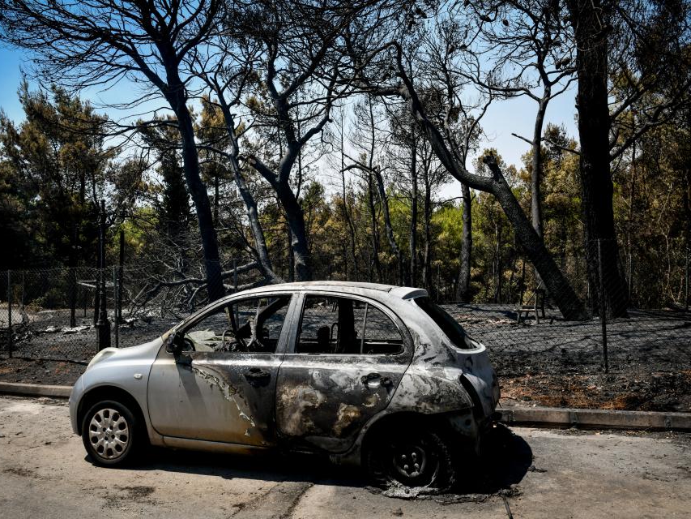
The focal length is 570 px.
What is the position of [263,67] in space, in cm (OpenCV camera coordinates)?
(-279, -652, 1921)

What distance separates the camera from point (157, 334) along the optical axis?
14415 millimetres

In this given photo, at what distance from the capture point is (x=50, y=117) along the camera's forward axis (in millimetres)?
30701

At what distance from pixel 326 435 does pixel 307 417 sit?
8.1 inches

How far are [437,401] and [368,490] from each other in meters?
1.01

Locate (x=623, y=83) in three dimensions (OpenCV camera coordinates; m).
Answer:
(11.05, -7.01, 22.56)

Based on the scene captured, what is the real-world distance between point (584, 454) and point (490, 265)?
4897 cm

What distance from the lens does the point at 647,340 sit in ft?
35.0

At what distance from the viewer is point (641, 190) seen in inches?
1284

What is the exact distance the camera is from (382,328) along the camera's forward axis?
5.21 metres

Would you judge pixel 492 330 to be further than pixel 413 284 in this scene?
No

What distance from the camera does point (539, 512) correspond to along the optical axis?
4.07m

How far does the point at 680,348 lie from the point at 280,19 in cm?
848

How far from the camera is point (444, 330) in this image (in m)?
4.66

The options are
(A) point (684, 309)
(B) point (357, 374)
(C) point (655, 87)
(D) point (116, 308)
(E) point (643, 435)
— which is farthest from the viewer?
(A) point (684, 309)

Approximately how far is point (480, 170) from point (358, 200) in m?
14.4

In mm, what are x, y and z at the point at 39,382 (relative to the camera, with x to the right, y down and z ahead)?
(-5131, 2056, 9428)

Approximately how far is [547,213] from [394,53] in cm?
3095

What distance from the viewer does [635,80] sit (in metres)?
18.8

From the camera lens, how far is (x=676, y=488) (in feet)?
14.6

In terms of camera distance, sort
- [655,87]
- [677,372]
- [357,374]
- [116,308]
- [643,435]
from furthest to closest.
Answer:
1. [655,87]
2. [116,308]
3. [677,372]
4. [643,435]
5. [357,374]

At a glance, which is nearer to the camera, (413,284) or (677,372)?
(677,372)
